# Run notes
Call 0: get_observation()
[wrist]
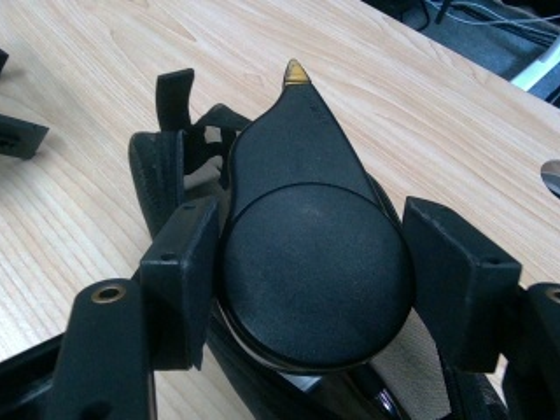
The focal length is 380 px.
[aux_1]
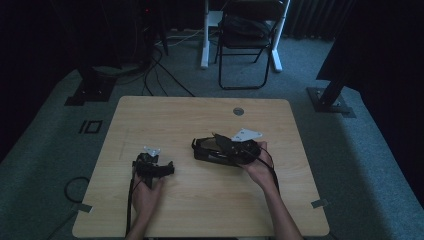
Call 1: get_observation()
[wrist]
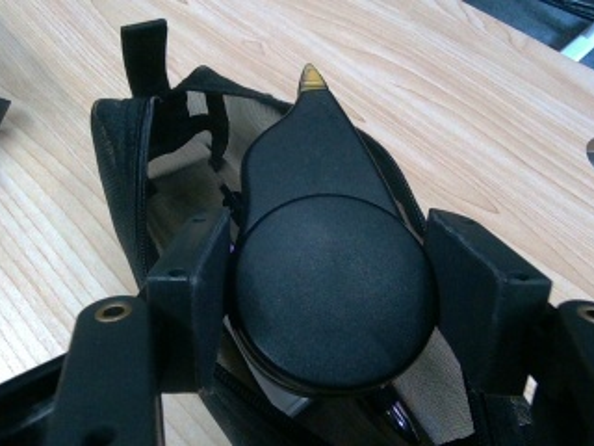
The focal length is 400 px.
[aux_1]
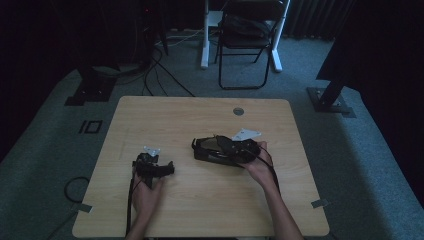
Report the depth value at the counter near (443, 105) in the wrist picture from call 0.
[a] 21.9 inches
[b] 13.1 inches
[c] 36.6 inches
[b]
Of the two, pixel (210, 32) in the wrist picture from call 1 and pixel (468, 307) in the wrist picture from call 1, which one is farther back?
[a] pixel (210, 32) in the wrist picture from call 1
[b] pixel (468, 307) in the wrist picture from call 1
[a]
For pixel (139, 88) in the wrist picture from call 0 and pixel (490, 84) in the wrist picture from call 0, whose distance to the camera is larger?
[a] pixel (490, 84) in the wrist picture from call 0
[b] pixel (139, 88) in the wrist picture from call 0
[a]
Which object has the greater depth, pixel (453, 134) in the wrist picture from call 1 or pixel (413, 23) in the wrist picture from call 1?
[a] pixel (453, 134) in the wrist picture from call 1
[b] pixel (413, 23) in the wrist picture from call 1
[b]
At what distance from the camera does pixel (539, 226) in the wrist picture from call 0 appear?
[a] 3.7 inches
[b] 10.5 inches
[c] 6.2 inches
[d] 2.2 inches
[b]
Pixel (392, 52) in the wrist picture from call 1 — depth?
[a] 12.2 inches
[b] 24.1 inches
[a]
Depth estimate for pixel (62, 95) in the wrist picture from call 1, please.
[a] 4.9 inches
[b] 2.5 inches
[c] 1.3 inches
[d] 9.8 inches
[d]
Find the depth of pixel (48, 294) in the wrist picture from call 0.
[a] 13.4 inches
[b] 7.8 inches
[b]
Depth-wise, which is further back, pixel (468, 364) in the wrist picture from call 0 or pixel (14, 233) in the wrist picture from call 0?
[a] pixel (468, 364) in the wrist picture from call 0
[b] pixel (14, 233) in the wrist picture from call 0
[b]
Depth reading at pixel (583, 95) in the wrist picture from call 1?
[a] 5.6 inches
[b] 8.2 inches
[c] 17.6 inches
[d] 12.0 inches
[d]
